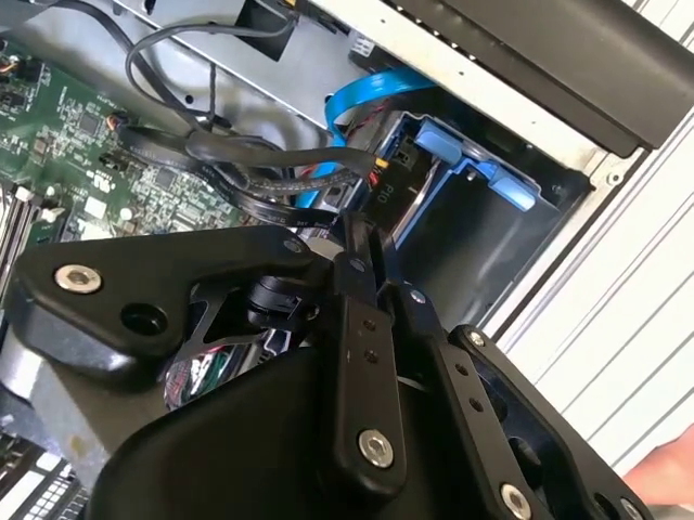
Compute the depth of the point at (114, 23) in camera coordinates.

261 mm

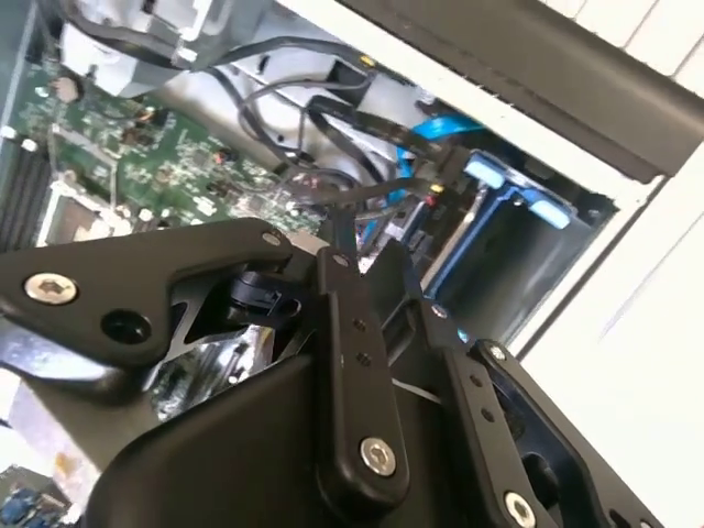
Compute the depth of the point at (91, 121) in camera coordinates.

365 mm

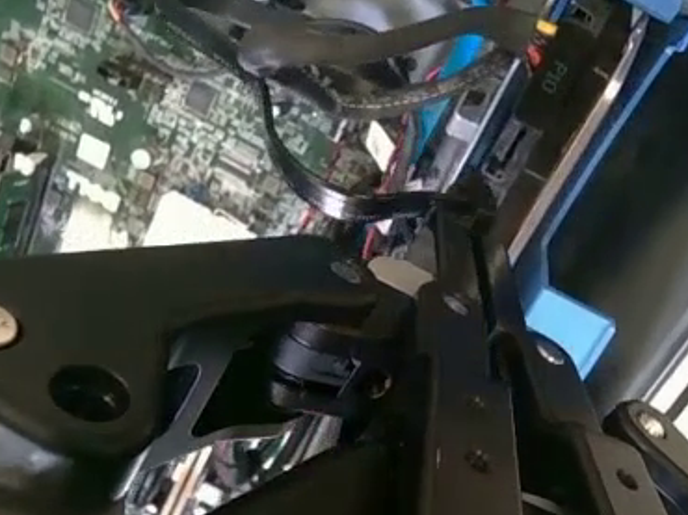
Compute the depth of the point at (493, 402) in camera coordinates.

95 mm

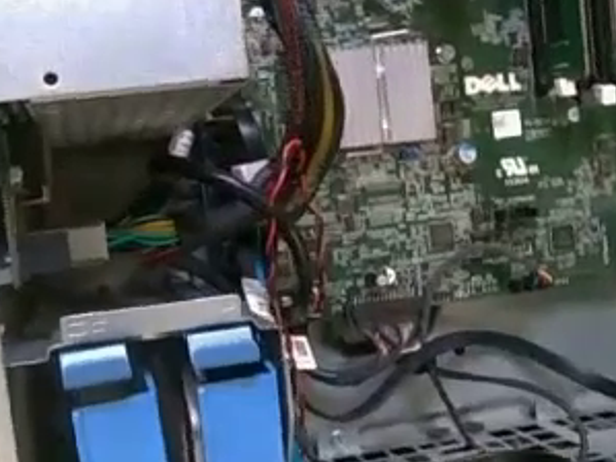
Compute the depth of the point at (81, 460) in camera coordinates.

189 mm

